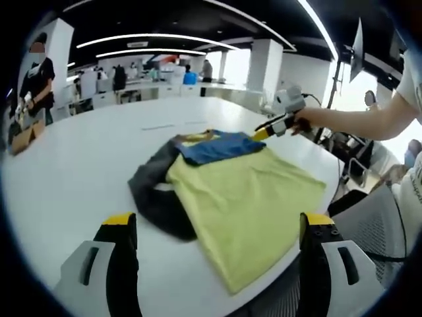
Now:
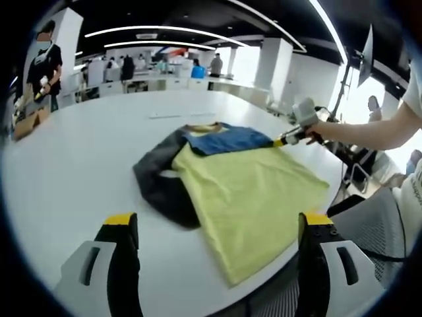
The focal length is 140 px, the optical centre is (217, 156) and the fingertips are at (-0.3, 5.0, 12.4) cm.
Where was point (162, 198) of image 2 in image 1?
[158, 212]
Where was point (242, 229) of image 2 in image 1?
[239, 238]
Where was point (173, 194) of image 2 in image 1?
[168, 207]
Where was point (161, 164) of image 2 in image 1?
[155, 178]
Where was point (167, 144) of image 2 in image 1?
[160, 157]
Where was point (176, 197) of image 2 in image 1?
[171, 211]
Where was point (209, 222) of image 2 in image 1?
[205, 233]
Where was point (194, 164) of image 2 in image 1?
[187, 175]
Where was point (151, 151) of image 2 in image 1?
[145, 164]
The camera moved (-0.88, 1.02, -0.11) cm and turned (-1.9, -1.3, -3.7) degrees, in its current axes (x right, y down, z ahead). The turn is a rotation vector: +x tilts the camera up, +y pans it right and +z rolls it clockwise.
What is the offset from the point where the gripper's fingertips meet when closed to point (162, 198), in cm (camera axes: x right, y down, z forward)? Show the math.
Same point in image 1: (158, 212)
Lens distortion: too large to triangulate
Estimated depth ≈ 21.2 cm
Right of the camera ≈ -8.9 cm
Down from the camera ≈ 7.0 cm
From the fingertips = (right, down, depth) − fingertips = (-8.9, 7.0, 21.2) − (-0.3, 5.0, 12.4) = (-8.6, 2.0, 8.8) cm
Would the fingertips close on that exact spot? no
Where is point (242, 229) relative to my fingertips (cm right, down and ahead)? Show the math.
Same point in image 1: (239, 238)
Lens distortion: too large to triangulate
Estimated depth ≈ 19.9 cm
Right of the camera ≈ 4.0 cm
Down from the camera ≈ 11.6 cm
From the fingertips = (right, down, depth) − fingertips = (4.0, 11.6, 19.9) − (-0.3, 5.0, 12.4) = (4.3, 6.6, 7.5) cm
Would the fingertips close on that exact spot? no
